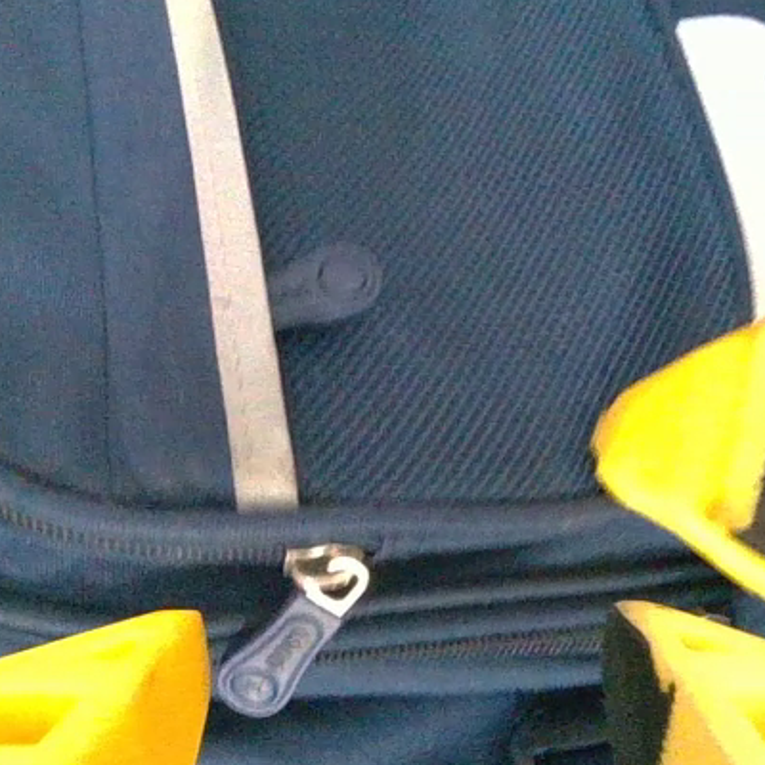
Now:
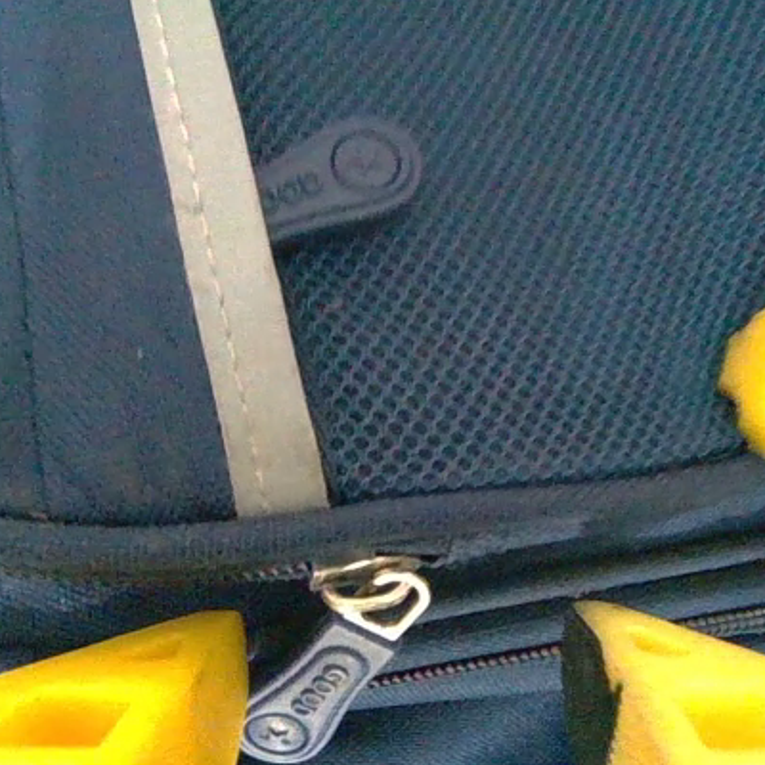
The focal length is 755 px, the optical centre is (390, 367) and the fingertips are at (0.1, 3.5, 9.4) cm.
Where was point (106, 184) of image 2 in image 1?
[167, 285]
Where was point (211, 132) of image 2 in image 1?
[239, 252]
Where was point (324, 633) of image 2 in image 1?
[291, 604]
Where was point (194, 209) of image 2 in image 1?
[224, 304]
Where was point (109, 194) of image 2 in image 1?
[169, 292]
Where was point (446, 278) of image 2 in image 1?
[393, 360]
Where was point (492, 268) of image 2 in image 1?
[427, 356]
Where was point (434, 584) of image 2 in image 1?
[375, 570]
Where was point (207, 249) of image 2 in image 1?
[231, 330]
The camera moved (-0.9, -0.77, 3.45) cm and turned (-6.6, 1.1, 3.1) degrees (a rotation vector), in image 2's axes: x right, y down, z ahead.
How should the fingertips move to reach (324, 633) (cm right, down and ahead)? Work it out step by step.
Same point in image 1: (291, 604)
Lens distortion: small
With the camera's turn undone = (291, 604) rotated by (6.6, -1.1, -3.1) degrees = (290, 517)
Parallax in y = 517 - 633 = -116 px
Pixels from centre = 517 - 367 = 150 px
Depth = (focal length · move down - pixels from centre · move ahead) / parallax = (755 · (-0.77) - 150 · 3.45) / (-116) = (-581.35 - 517.5) / (-116) = -1098.85 / (-116) = 9.5 cm
Right of the camera = (x - centre x) · depth / focal length = (324 - 390) · 9.5 / 755 = -0.8 cm
Down from the camera = (y - centre y) · depth / focal length = (633 - 367) · 9.5 / 755 = 3.3 cm
From the fingertips = (right, down, depth) - fingertips = (-0.8, 3.3, 9.5) - (0.1, 3.5, 9.4) = (-0.9, -0.2, 0.1) cm
Between the fingers? yes
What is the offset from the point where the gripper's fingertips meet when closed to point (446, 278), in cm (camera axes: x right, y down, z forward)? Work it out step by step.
Same point in image 1: (393, 360)
Lens distortion: small
With the camera's turn undone = (393, 360) rotated by (6.6, -1.1, -3.1) degrees = (376, 273)
Parallax in x = 376 - 446 = -70 px
Pixels from centre = 376 - 390 = -14 px
Depth = (focal length · move right - pixels from centre · move ahead) / parallax = (755 · (-0.9) - (-14) · 3.45) / (-70) = (-679.5 - (-48.3)) / (-70) = -631.2 / (-70) = 9.0 cm
Right of the camera = (x - centre x) · depth / focal length = (446 - 390) · 9.0 / 755 = 0.7 cm
Down from the camera = (y - centre y) · depth / focal length = (278 - 367) · 9.0 / 755 = -1.1 cm
From the fingertips = (right, down, depth) - fingertips = (0.7, -1.1, 9.0) - (0.1, 3.5, 9.4) = (0.6, -4.6, -0.4) cm
Between the fingers? no
